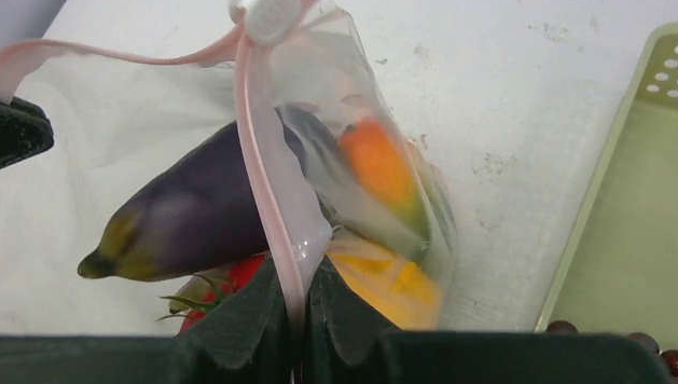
less depth (point [205, 260] vs point [572, 297]): Point [205, 260]
farther item, point [250, 69] vs point [520, 297]: Point [520, 297]
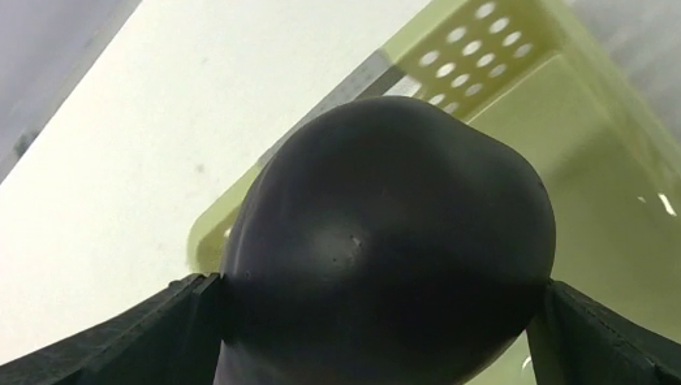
less depth (point [158, 307] vs point [138, 158]): Point [158, 307]
farther item, point [612, 268] vs point [225, 13]: Point [225, 13]
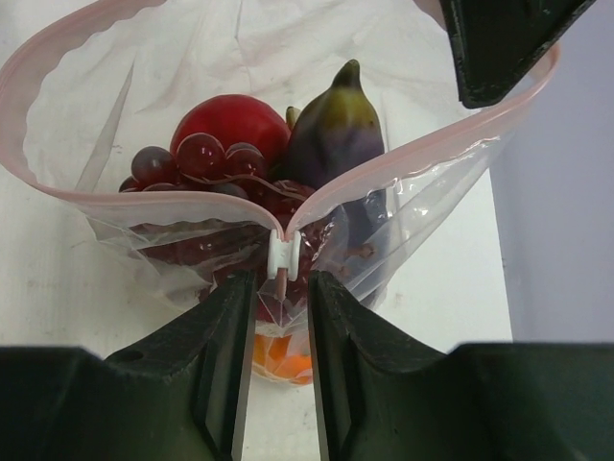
less depth (point [397, 21] vs point [366, 356]): Point [366, 356]
farther item, point [236, 66] vs point [475, 410]: Point [236, 66]
